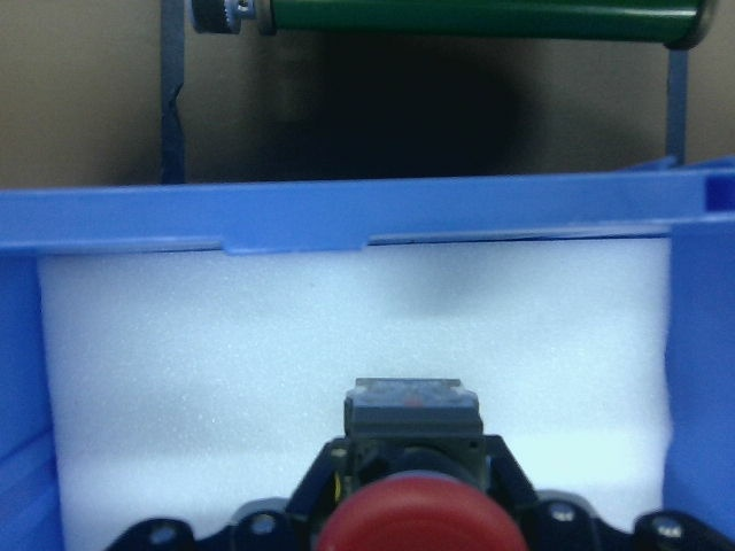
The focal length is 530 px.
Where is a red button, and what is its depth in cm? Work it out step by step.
Position in the image: (411, 511)
Edges: (334, 513), (505, 513)
Span in pixels = 505 - 334 = 171 px
True span: about 3.5 cm
Depth = focal length * true span / span in pixels = 530 * 3.5 / 171 = 10.8 cm
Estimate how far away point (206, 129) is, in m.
0.240
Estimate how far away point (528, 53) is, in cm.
25.1
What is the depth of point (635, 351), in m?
0.245
